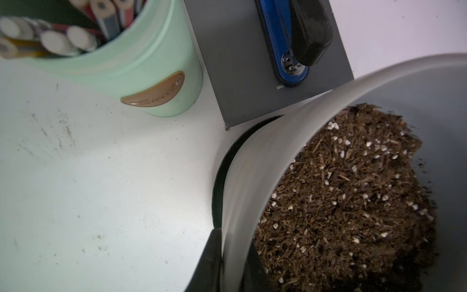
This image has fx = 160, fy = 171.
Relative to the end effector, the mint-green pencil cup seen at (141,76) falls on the left.
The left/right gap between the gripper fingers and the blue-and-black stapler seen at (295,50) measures 0.06 m to the right.
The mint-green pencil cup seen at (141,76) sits 0.11 m from the camera.
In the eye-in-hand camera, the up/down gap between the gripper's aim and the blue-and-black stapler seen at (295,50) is 0.09 m up.
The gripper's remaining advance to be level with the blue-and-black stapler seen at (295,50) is 0.12 m.
